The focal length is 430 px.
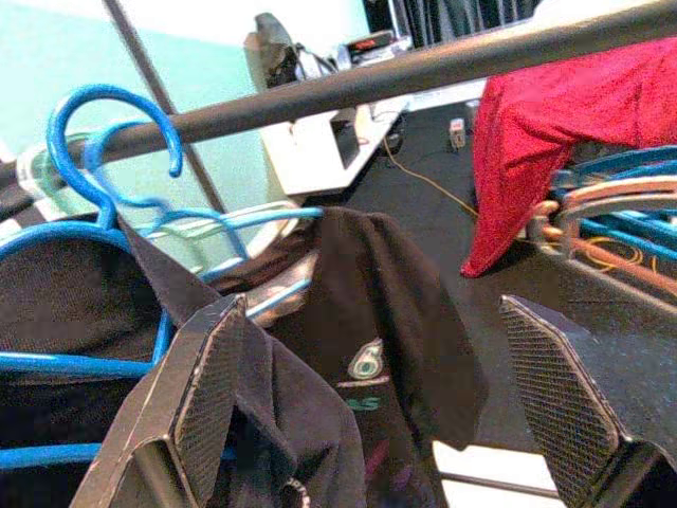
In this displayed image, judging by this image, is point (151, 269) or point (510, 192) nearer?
point (151, 269)

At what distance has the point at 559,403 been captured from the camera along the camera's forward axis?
8.4 cm

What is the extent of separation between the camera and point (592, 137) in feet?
3.107

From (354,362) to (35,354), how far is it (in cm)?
27.4

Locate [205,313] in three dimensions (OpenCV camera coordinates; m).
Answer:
(-0.030, 0.014, 0.097)

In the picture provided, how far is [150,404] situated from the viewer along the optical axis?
7.3 centimetres

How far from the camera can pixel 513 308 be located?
105mm

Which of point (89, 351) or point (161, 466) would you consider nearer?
point (161, 466)

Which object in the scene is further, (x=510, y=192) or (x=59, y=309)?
(x=510, y=192)

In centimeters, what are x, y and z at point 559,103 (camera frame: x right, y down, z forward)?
(52.7, -35.0, 102.9)

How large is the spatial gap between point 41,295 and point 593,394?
18.6 centimetres

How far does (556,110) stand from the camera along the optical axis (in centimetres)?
101.8

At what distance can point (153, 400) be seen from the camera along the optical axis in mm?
74

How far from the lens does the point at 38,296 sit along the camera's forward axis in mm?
168

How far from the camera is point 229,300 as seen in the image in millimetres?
104

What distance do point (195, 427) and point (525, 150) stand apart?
1104 mm

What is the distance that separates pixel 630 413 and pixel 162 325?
16.1 centimetres
